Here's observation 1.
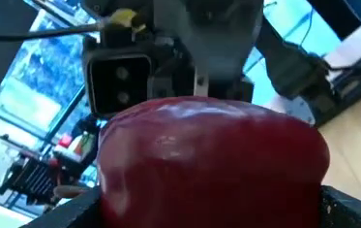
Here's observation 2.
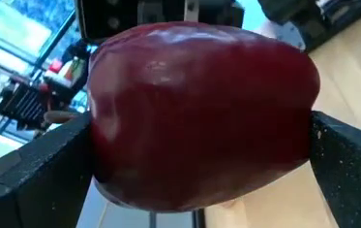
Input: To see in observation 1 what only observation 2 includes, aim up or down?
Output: down
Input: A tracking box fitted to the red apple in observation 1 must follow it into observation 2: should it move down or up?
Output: up
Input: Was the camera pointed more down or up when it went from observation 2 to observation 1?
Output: up
